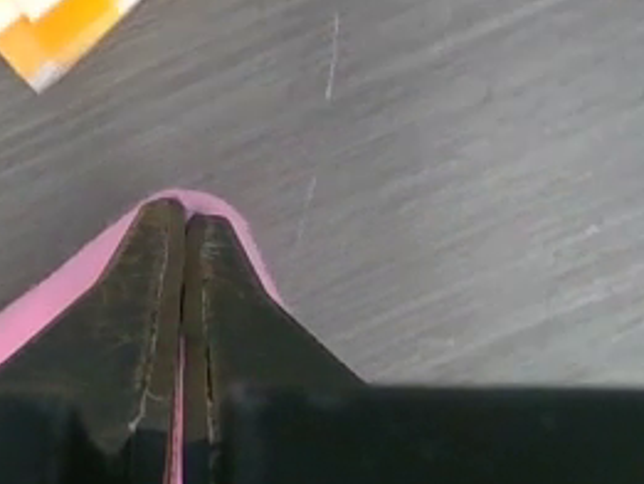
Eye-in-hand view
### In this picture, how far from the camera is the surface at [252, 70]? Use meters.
Roughly 0.31 m from the viewpoint.

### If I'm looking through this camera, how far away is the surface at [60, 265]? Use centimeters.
Depth: 31 cm.

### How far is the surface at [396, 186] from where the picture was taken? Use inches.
It's about 12 in away.

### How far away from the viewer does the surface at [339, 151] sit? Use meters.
I'd say 0.31 m.

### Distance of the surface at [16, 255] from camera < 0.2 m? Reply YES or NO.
NO

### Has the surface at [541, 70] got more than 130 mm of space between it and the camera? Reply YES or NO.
YES

